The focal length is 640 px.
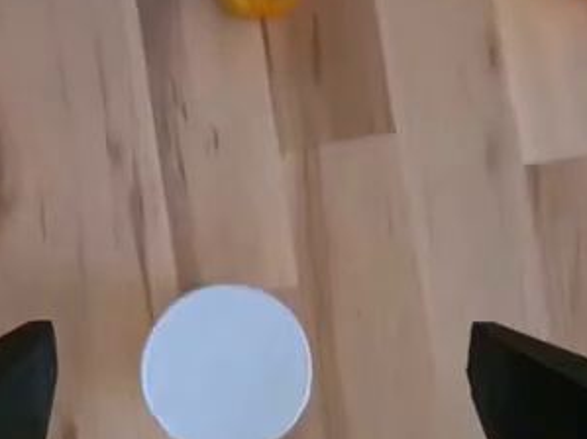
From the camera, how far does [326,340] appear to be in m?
0.233

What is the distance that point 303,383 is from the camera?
0.167 metres

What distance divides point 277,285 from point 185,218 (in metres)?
0.041

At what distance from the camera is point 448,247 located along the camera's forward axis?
0.789 feet

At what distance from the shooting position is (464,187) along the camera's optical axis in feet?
0.796

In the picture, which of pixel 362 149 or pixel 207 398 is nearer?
pixel 207 398

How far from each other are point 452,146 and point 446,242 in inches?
1.39

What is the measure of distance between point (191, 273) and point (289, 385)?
76mm

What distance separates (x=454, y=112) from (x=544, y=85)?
0.115 ft

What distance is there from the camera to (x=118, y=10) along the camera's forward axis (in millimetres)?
232

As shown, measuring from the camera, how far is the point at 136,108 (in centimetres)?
23.0

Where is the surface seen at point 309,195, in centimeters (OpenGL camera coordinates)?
(0.5, 0.9, -23.6)

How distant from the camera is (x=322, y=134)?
0.238m

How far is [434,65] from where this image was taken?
0.802 feet

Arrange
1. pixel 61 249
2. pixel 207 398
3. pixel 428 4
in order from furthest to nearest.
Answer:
1. pixel 428 4
2. pixel 61 249
3. pixel 207 398

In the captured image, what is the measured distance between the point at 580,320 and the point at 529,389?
167 mm

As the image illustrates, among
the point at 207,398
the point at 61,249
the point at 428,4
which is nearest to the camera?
the point at 207,398

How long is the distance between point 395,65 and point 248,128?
2.33 inches

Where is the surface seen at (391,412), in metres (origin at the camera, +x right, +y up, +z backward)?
(0.034, -0.070, -0.234)

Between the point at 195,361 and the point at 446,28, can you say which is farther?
the point at 446,28

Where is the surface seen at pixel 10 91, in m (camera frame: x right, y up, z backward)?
(-0.105, 0.048, -0.225)

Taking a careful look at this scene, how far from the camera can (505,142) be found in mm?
246
